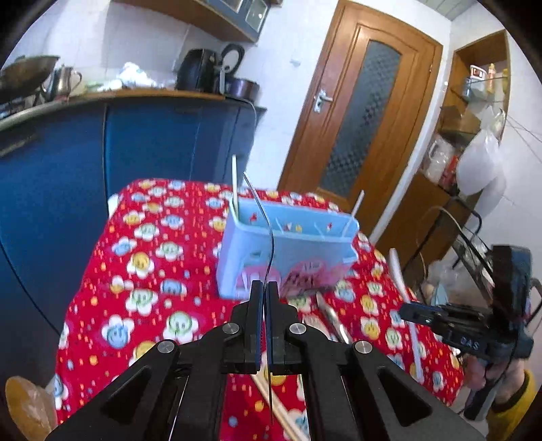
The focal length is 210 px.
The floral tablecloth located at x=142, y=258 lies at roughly 256 mm from the camera.
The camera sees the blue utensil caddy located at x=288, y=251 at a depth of 224 mm.
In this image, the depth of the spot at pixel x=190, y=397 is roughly 43 mm.
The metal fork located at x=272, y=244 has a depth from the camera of 212 mm.
